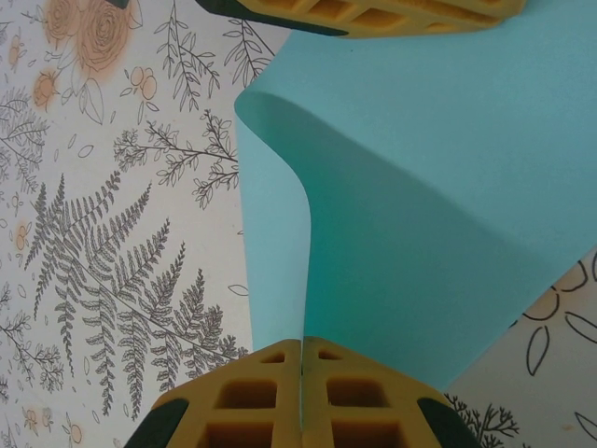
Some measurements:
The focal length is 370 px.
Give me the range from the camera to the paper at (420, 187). Around 0.091 metres.
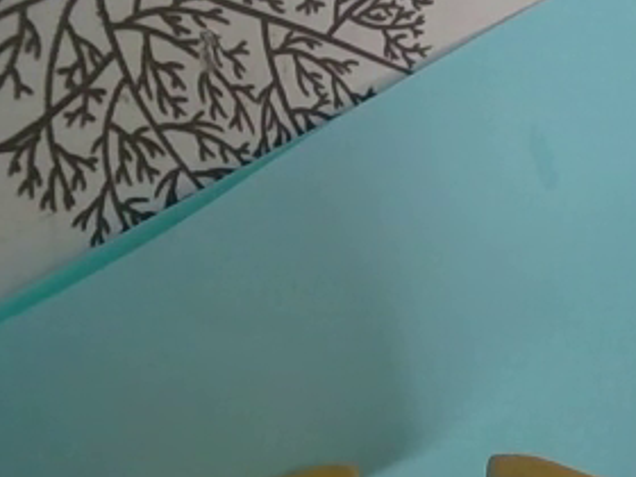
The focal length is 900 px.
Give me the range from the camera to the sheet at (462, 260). Around 0.098 metres.
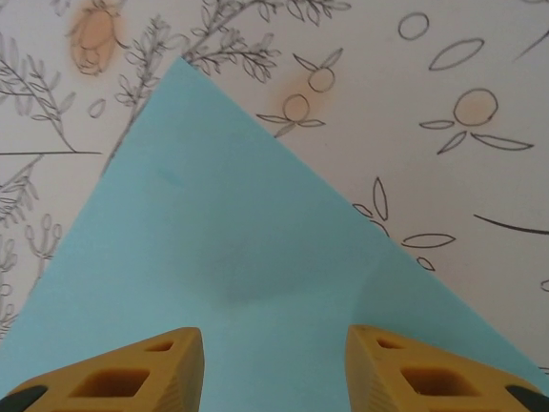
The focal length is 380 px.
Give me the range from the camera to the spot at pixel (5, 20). Around 0.123 metres.
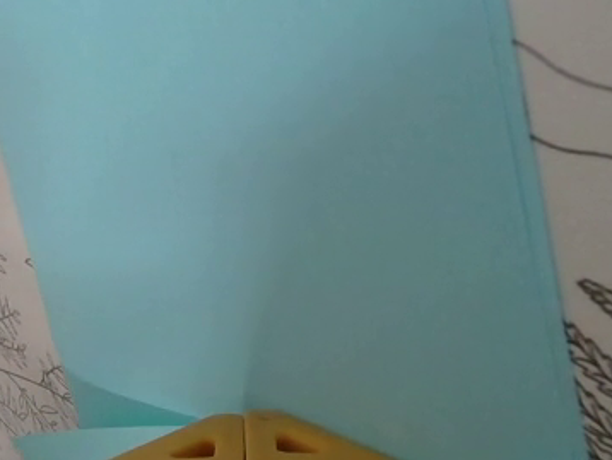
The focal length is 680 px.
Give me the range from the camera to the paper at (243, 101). Around 0.081 metres.
